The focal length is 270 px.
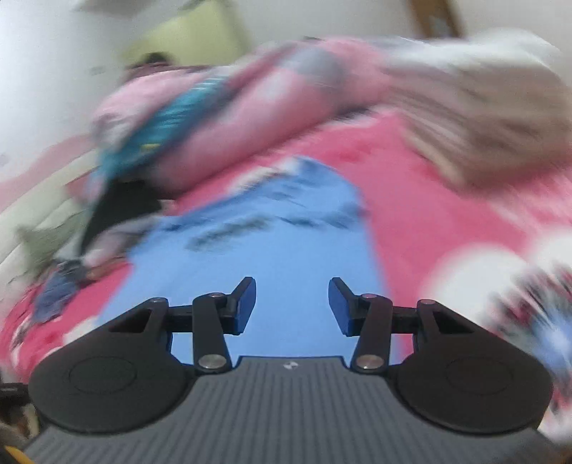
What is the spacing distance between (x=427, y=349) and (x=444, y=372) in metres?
0.012

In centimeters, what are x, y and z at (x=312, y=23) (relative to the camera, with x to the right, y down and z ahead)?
(19.8, -195.5, 185.6)

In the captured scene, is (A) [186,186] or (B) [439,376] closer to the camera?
(B) [439,376]

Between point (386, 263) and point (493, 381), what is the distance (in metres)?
0.207

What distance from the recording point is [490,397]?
0.039 m

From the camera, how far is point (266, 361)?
6.3 centimetres

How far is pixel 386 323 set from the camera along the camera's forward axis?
0.080m

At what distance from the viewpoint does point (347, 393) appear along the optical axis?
4.8 centimetres

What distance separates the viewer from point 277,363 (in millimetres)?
63

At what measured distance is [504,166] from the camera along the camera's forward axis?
0.224 metres

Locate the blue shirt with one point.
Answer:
(272, 257)

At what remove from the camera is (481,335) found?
0.062 m

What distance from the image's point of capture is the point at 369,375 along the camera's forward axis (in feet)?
0.186

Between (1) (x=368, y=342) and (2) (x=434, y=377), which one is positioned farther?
(1) (x=368, y=342)

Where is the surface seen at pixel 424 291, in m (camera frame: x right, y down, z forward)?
(0.110, 0.046, 0.198)

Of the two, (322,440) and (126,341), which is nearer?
(322,440)

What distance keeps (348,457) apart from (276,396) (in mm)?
20

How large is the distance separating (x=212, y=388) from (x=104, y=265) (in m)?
0.643
